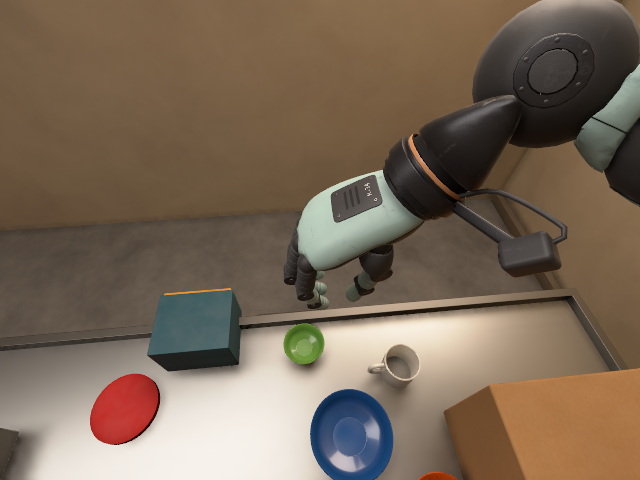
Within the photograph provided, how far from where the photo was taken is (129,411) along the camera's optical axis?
2.424ft

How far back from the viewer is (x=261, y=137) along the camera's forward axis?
178.4 cm

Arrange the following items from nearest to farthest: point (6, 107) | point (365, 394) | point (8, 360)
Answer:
point (365, 394), point (8, 360), point (6, 107)

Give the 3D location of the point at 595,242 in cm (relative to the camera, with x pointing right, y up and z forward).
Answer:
(140.1, -1.3, 162.9)

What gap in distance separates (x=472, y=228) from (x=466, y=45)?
45.44 inches

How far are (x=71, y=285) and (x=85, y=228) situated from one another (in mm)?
452

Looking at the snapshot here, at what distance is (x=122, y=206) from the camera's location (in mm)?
2088

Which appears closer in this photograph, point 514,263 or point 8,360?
point 514,263

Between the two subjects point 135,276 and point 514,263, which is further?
point 135,276

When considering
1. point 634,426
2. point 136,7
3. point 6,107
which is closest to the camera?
point 634,426

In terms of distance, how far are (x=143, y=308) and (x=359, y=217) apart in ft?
6.357

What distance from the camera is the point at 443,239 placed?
84.69 inches

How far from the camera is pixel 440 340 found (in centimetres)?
87.5

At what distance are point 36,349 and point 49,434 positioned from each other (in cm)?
23.4

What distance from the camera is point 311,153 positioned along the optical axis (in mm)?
1903

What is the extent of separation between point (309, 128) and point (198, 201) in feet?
2.952

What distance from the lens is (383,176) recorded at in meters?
0.246

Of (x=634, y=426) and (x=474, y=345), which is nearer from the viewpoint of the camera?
(x=634, y=426)

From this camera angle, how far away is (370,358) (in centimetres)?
84.3

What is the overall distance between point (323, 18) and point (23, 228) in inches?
91.68

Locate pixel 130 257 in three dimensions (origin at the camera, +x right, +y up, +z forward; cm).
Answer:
(-120.3, -11.1, 203.4)

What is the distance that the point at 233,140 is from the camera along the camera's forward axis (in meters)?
1.781

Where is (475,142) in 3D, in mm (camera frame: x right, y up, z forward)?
(86, 54, 176)
